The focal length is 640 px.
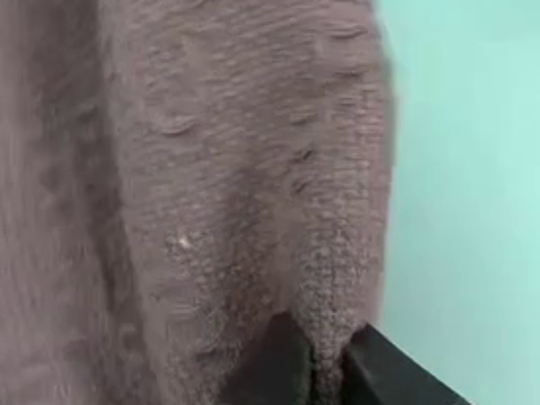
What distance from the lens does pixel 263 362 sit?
0.282ft

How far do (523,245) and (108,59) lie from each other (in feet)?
0.320

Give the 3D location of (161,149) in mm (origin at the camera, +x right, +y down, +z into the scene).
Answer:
(-19, -9, 111)

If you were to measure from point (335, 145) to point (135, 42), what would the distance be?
4.0cm

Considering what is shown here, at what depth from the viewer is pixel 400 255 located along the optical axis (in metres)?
0.135

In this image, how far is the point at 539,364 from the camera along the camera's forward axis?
0.138m

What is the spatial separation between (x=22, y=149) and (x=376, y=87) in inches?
2.53

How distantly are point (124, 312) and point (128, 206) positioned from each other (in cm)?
1.9

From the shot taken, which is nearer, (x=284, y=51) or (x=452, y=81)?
(x=284, y=51)

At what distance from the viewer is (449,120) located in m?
0.145

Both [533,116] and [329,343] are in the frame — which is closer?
[329,343]

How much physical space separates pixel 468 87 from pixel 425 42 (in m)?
0.014

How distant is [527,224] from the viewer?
145mm

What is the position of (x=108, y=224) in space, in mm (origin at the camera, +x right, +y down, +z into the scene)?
(-30, 4, 116)

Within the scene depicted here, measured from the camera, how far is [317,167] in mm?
104

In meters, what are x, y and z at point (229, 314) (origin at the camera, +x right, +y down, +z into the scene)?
(-0.007, 0.019, 0.105)

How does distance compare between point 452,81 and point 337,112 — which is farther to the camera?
point 452,81

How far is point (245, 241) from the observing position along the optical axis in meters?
0.106

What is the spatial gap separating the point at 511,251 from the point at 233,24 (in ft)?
0.263

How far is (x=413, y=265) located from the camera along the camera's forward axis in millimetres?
135

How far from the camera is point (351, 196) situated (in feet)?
0.335
